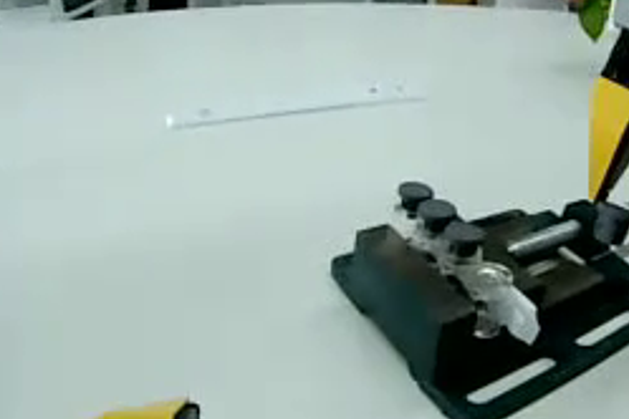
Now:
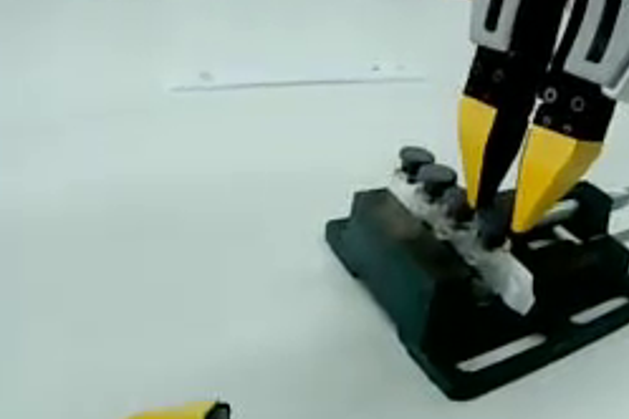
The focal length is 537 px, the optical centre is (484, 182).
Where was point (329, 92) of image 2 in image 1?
[327, 117]
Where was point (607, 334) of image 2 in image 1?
[615, 353]
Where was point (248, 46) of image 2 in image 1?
[244, 74]
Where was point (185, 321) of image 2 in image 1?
[198, 368]
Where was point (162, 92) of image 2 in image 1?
[161, 128]
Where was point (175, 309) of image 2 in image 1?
[187, 355]
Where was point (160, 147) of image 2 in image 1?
[161, 187]
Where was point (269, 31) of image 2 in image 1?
[263, 56]
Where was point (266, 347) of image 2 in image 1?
[279, 389]
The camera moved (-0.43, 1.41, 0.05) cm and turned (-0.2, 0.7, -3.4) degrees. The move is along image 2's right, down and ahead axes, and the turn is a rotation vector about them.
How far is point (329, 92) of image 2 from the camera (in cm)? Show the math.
Same point in image 1: (327, 117)
Lens distortion: too large to triangulate
Estimated depth: about 53.6 cm
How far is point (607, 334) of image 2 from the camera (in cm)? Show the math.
Same point in image 1: (615, 353)
Lens distortion: too large to triangulate
Estimated depth: about 28.0 cm
